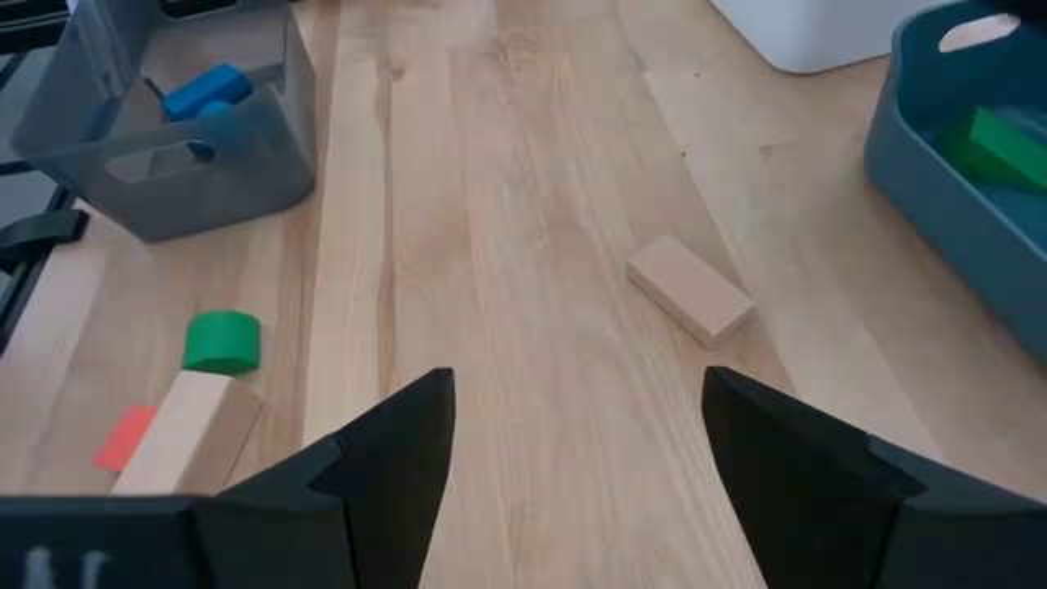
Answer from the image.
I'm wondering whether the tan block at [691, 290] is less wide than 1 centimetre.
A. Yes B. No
B.
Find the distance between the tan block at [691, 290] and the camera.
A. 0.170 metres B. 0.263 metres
B.
